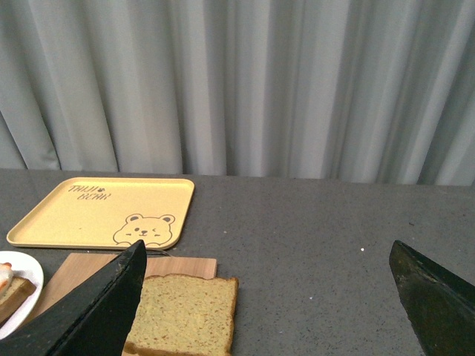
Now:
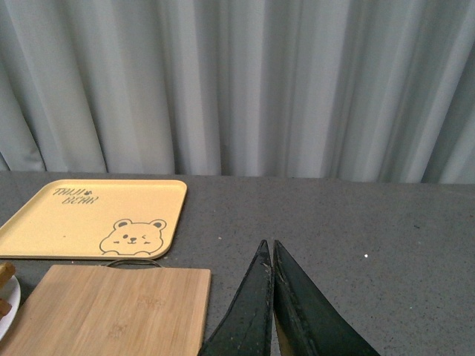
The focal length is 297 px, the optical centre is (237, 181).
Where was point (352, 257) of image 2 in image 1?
[349, 250]
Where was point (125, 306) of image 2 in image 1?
hidden
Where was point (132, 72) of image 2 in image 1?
[145, 77]
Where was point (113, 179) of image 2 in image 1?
[124, 178]
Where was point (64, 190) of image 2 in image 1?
[78, 187]
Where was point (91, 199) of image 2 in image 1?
[104, 196]
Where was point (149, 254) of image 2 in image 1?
[159, 245]
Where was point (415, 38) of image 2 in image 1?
[409, 47]
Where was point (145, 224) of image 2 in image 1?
[155, 218]
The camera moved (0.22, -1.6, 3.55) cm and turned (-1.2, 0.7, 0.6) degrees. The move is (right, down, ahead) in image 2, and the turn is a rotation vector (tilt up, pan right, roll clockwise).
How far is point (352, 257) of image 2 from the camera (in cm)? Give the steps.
Match in image 1: (349, 250)
Lens distortion: small
Without the rotation = (349, 250) rotated by (1.2, -0.7, -0.6) degrees = (345, 242)
Shift in y = 242 - 257 = -15 px
Pixels from centre = 242 - 181 = 61 px
Depth = (focal length × move down - pixels from centre × move ahead) / shift = (297 × (-1.6) - 61 × 3.55) / (-15) = (-475.2 - 216.55) / (-15) = -691.75 / (-15) = 46.1 cm
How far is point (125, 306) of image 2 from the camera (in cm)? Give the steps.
Match in image 1: hidden, so can't triangulate
Depth ≈ 37.5 cm
